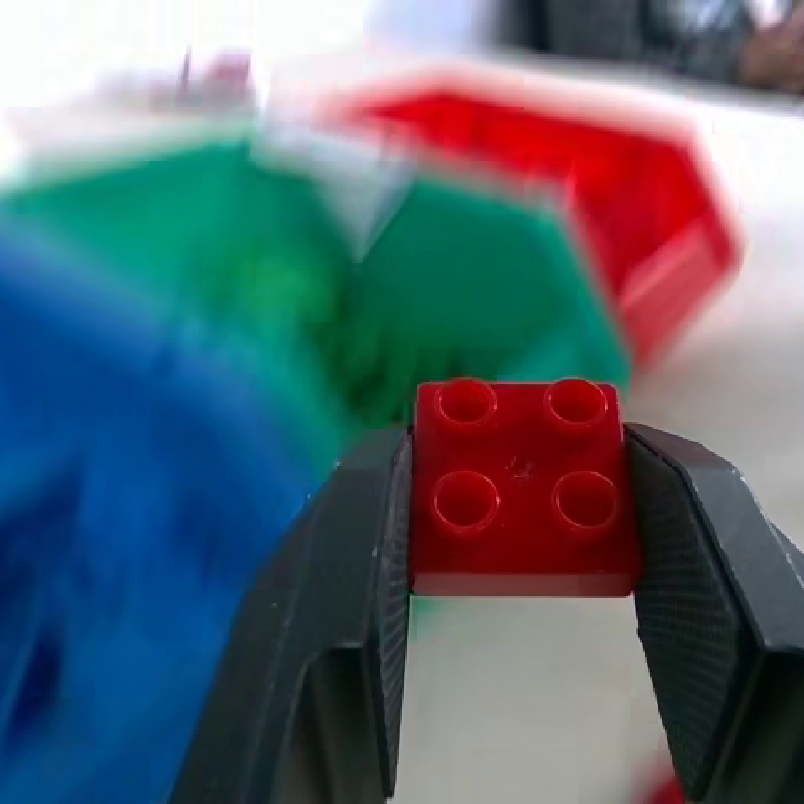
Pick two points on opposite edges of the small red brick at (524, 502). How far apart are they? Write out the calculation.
Real size ≈ 3.3 cm
Endpoints: (524, 382), (524, 595)
Size in the image = 595 − 382 = 213 px
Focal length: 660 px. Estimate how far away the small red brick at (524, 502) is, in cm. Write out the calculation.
Depth = focal length × real size / size in the image = 660 × 3.3 / 213 = 10.2 cm
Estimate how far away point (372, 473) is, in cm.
8.4
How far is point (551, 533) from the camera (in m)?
0.093
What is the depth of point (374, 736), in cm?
6.6
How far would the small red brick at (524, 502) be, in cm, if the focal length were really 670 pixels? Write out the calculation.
Depth = focal length × real size / size in the image = 670 × 3.3 / 213 = 10.4 cm
